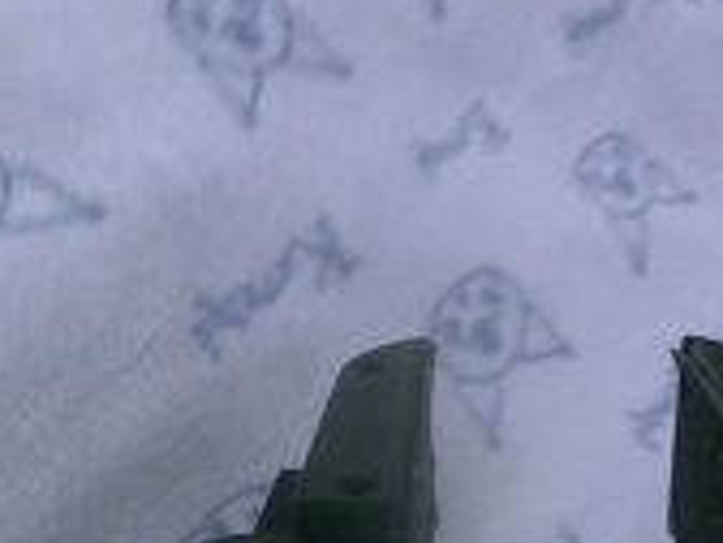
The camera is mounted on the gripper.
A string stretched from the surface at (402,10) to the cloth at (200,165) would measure 61mm.
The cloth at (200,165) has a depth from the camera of 154mm.
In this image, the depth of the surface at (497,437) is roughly 147mm.
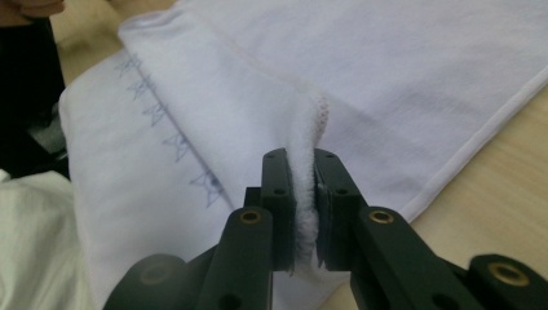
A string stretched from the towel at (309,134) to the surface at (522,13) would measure 204mm.
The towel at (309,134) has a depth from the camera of 111mm.
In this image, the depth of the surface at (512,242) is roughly 125mm.
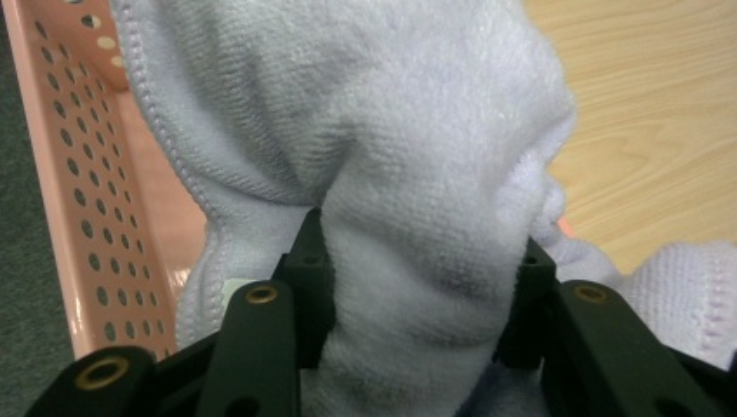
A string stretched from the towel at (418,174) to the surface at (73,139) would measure 187mm.
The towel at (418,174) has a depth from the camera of 65mm.
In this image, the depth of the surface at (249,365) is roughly 54mm.
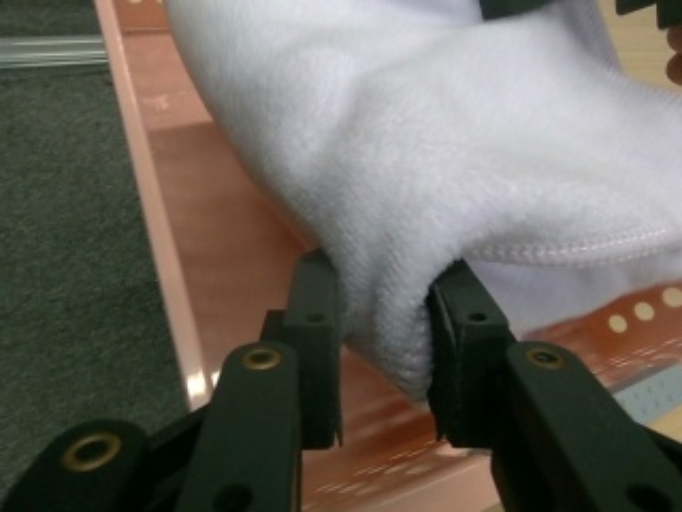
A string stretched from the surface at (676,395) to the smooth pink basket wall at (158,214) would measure 170mm.
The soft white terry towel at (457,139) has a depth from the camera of 102mm.
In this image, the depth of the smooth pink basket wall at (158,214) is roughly 131mm.
